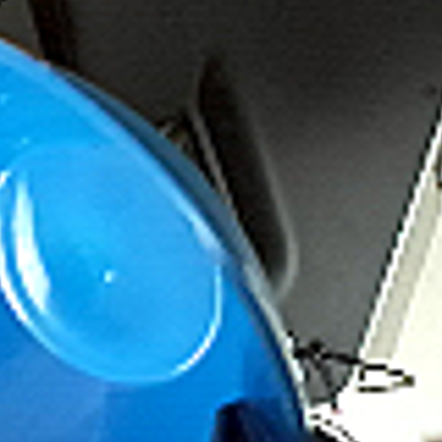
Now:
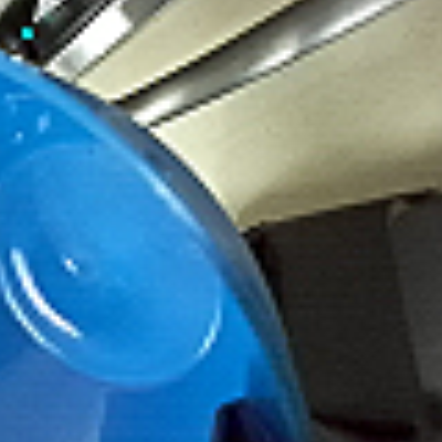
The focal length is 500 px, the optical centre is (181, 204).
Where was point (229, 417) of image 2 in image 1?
on the gripper
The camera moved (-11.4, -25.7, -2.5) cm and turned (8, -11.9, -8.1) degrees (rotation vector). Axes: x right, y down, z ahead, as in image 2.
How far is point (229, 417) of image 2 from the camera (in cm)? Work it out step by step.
Same point in image 1: it moves with the camera, so can't triangulate
Depth ≈ 11.4 cm
